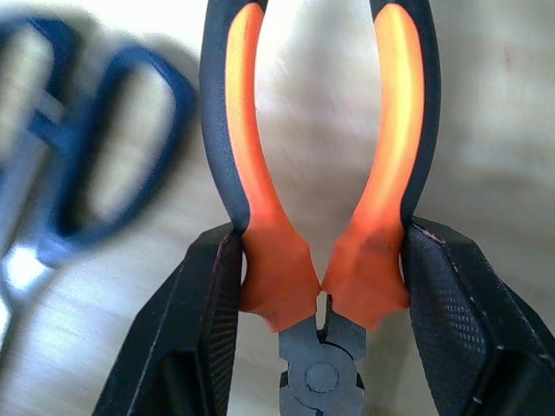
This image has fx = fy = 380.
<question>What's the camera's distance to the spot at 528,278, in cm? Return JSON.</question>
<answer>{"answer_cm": 11.0}</answer>
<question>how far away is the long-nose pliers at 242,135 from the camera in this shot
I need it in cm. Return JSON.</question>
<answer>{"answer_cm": 8.1}</answer>
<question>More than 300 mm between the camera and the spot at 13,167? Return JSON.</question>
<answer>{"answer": false}</answer>
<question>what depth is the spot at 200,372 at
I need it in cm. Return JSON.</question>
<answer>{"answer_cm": 6.1}</answer>
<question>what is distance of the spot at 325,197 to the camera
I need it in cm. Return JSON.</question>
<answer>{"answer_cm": 12.1}</answer>
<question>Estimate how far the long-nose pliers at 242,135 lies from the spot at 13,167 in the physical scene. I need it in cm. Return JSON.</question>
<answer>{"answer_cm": 9.9}</answer>
